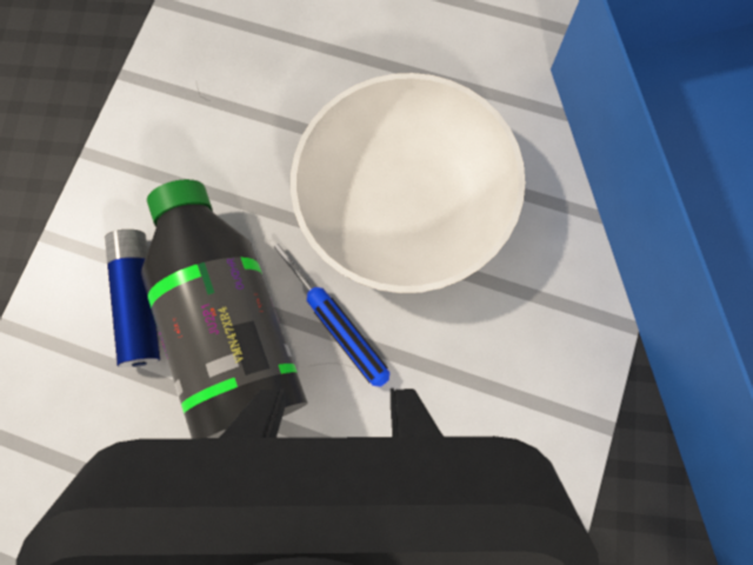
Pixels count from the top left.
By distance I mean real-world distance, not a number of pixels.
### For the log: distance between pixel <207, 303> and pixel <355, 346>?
3.0 inches

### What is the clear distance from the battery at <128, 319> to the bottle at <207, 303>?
0.3 inches

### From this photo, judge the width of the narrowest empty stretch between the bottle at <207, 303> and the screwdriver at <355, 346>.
0.6 inches

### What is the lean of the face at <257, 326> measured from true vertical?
42°

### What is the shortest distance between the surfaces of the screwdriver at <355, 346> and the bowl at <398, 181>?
0.7 inches

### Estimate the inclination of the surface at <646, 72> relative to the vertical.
90°

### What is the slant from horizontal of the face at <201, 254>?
18°

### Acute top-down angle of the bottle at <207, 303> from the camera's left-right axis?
69°

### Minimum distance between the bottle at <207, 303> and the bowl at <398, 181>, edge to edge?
1.1 inches

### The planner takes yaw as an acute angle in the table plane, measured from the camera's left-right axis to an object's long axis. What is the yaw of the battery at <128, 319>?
78°

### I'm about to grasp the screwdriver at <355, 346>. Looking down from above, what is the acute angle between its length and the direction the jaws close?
52°

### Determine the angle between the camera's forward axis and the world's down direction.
13°

